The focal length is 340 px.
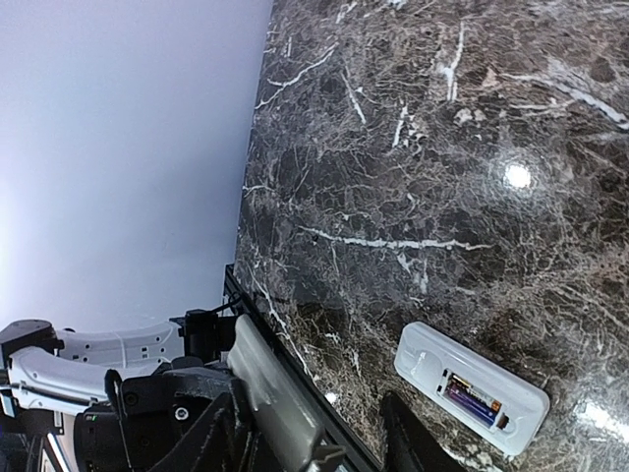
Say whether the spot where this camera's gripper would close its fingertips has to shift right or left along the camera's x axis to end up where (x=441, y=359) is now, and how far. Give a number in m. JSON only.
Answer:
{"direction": "right", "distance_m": 0.097}

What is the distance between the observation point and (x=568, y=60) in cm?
14.4

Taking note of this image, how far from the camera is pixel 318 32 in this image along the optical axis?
1.360ft

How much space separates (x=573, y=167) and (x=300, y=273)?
34.8 centimetres

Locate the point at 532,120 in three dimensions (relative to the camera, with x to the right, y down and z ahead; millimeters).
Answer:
(146, -75, 174)

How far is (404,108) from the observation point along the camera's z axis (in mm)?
278

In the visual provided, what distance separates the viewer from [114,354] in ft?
1.299

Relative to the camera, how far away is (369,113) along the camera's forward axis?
0.323m

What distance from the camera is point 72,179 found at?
0.551m

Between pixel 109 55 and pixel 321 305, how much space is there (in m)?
0.605

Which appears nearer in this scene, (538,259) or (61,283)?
(538,259)

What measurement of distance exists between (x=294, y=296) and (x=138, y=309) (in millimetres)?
433

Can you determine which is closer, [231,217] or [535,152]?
[535,152]

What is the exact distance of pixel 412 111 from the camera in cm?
27.0

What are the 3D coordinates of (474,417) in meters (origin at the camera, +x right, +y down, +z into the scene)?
(0.113, 0.120, 0.183)

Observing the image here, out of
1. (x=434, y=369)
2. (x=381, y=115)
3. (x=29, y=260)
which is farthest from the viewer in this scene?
(x=29, y=260)

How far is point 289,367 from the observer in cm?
46.8

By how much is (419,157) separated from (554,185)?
12.1 cm

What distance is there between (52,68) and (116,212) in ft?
1.083

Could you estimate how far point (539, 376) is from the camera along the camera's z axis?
0.164 meters

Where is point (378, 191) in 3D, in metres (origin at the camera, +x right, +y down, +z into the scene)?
(0.070, -0.043, 0.311)

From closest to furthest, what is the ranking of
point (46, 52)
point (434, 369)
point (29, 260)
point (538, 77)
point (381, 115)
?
1. point (538, 77)
2. point (434, 369)
3. point (381, 115)
4. point (46, 52)
5. point (29, 260)

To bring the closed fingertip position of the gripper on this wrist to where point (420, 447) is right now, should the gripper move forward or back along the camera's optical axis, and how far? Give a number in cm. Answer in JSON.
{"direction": "back", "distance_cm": 3.2}

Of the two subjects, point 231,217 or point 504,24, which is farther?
point 231,217

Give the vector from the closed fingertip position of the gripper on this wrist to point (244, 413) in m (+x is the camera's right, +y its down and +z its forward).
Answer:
(-0.020, 0.005, 0.003)

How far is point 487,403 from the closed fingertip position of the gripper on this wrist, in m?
0.154

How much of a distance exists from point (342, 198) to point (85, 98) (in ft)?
1.778
